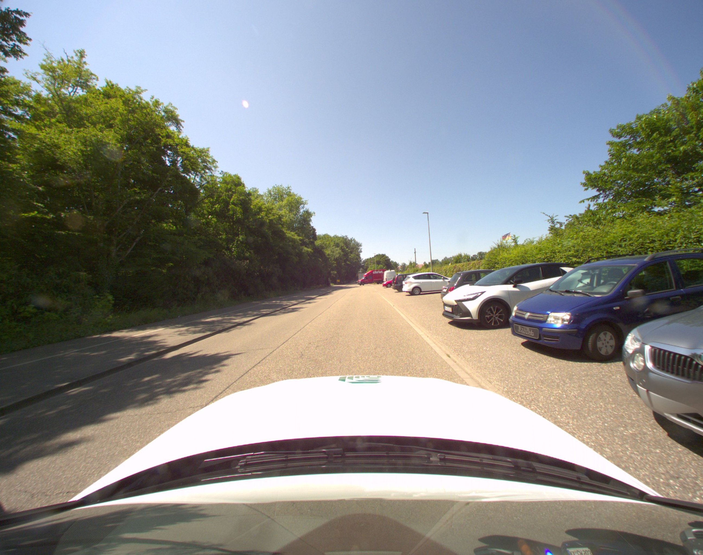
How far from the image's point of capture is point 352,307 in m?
13.7

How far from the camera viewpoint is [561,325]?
13.7ft

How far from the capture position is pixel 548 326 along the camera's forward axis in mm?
4269

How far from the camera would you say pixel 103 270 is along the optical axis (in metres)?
12.2

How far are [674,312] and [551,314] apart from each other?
1.85 metres

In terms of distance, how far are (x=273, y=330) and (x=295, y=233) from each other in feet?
122

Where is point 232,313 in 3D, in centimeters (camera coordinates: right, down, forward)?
(-662, 198, 1408)

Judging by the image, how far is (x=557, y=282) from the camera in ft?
17.7

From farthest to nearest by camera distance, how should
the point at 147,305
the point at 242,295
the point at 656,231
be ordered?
1. the point at 242,295
2. the point at 147,305
3. the point at 656,231

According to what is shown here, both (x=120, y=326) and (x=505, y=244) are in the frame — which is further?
(x=505, y=244)

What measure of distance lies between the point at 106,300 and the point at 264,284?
775 inches

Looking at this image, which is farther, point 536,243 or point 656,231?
point 536,243

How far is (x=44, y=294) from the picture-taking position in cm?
916

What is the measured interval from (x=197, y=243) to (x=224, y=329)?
10105 millimetres

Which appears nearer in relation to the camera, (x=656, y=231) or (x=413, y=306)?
(x=656, y=231)

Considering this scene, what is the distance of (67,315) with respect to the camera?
9461 mm

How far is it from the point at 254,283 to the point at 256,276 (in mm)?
3412

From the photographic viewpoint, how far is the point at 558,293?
16.0 ft

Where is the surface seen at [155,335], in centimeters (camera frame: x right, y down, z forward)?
(-645, 189, 842)

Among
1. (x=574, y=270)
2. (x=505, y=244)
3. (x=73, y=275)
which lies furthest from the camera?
(x=505, y=244)

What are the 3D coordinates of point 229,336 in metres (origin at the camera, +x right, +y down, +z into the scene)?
(-3.96, 1.86, 8.17)

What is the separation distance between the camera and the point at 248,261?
22475 millimetres

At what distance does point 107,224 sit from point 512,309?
16876 mm
